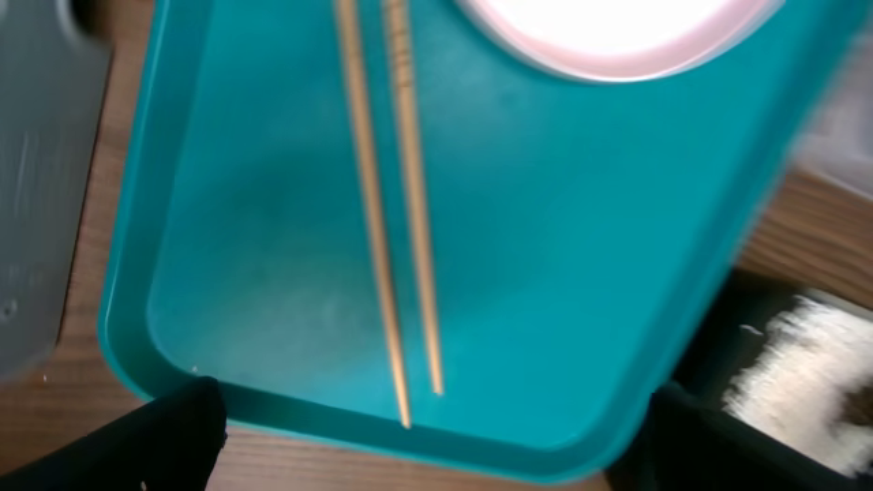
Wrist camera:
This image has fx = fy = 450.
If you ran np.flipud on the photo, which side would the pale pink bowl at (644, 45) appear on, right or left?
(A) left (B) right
B
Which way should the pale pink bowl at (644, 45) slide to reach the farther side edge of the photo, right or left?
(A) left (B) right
A
